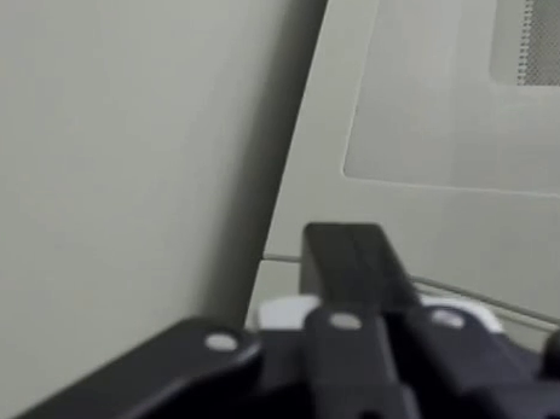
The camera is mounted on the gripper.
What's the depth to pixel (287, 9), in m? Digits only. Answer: 0.32
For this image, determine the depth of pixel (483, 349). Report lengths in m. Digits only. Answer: 0.12
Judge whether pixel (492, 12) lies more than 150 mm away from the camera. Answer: yes
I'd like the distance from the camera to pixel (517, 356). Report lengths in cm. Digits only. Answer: 13
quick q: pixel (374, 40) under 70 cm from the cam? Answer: yes
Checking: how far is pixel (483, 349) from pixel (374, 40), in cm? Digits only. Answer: 21
